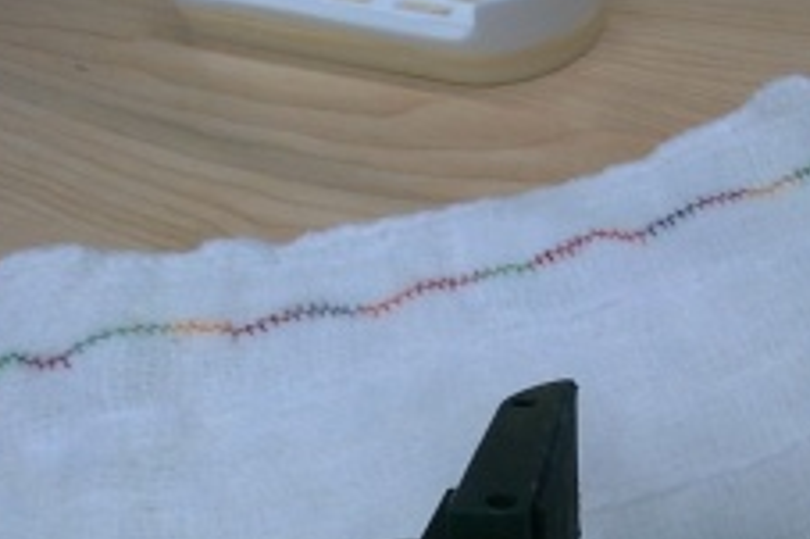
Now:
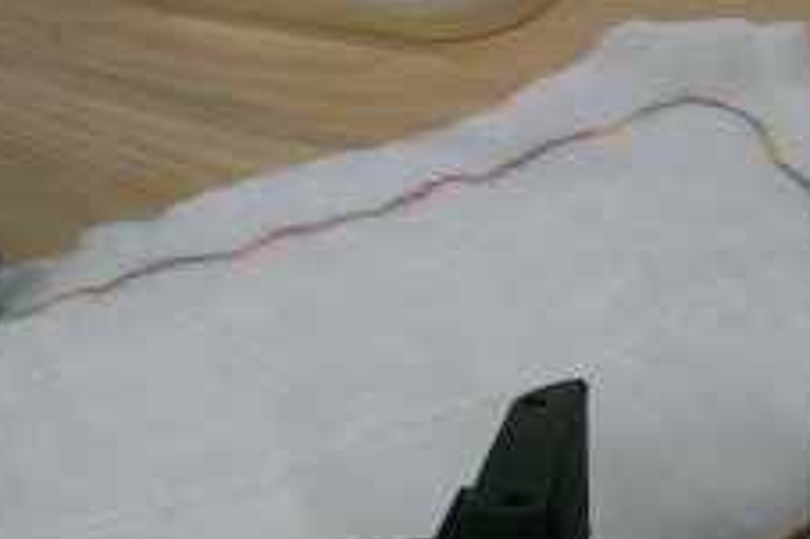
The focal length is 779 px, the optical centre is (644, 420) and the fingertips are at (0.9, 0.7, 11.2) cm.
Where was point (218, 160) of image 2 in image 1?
[255, 208]
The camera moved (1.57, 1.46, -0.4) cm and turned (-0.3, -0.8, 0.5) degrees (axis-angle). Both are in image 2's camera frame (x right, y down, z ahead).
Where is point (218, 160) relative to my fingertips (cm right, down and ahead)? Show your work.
Same point in image 1: (255, 208)
Lens distortion: small
Corrected for the turn = (255, 208) rotated by (0.3, 0.8, -0.5) degrees = (266, 208)
Shift in x = 266 - 218 = 48 px
Pixels from centre = 266 - 644 = -378 px
Depth = (focal length * move right - pixels from centre * move ahead) / shift = (779 * 1.57 - (-378) * (-0.4)) / 48 = (1223.03 - 151.2) / 48 = 1071.83 / 48 = 22.3 cm
Right of the camera = (x - centre x) * depth / focal length = (218 - 644) * 22.3 / 779 = -12.2 cm
Down from the camera = (y - centre y) * depth / focal length = (160 - 420) * 22.3 / 779 = -7.4 cm
From the fingertips = (right, down, depth) - fingertips = (-12.2, -7.4, 22.3) - (0.9, 0.7, 11.2) = (-13.1, -8.1, 11.1) cm
Would closing now pinch that exact spot? no
